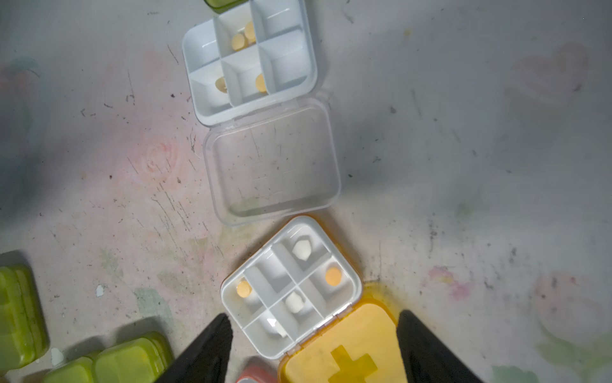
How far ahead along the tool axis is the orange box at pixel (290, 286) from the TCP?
approximately 4.6 centimeters

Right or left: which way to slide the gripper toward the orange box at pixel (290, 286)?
left

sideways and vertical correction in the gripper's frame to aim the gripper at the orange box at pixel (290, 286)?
left by 1.3 centimeters, down by 3.1 centimeters

